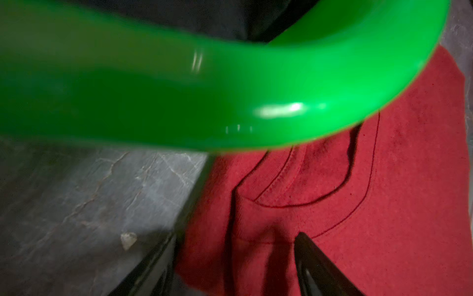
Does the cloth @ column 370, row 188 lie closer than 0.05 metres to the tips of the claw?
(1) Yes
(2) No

(2) No

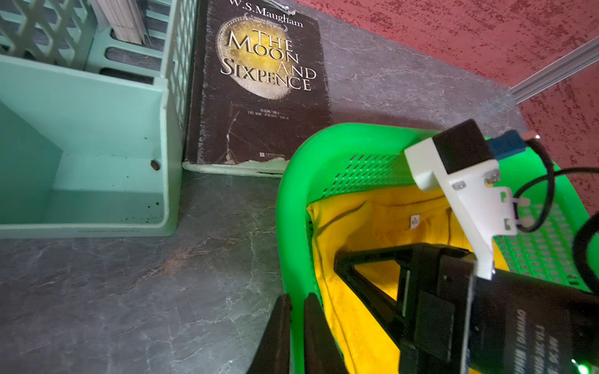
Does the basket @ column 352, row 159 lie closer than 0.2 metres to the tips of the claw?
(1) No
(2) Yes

(2) Yes

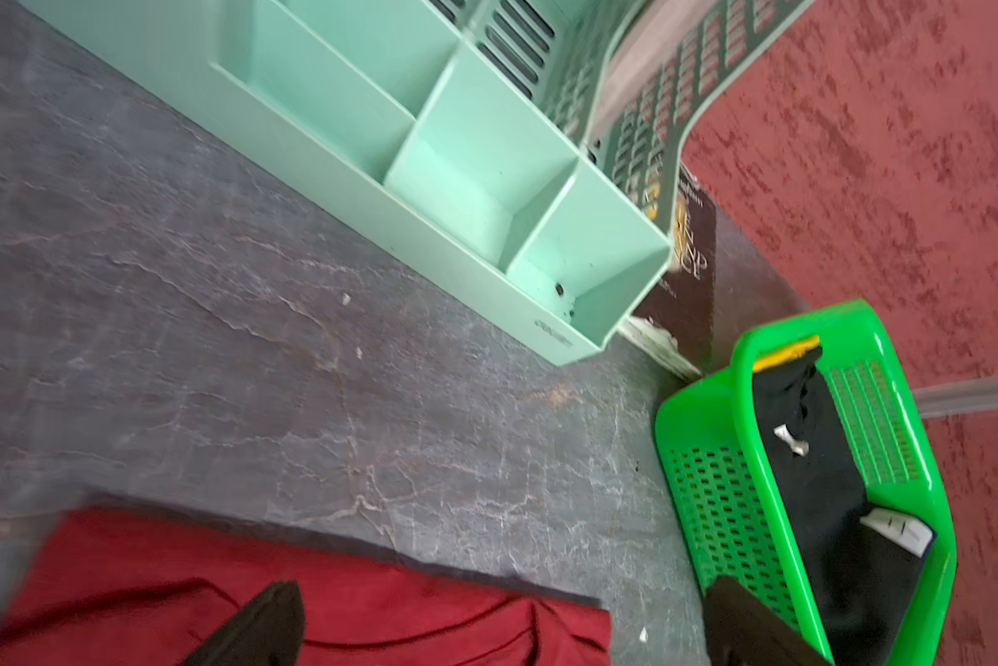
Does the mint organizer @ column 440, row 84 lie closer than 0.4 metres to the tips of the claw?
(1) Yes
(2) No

(1) Yes

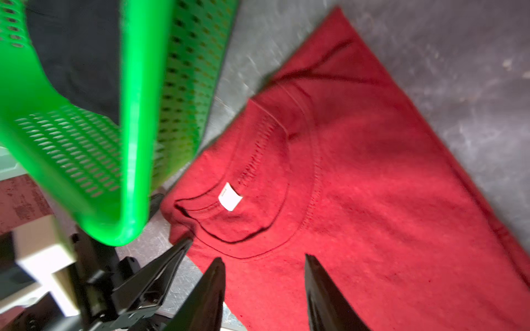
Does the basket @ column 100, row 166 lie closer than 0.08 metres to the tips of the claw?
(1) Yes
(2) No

(2) No

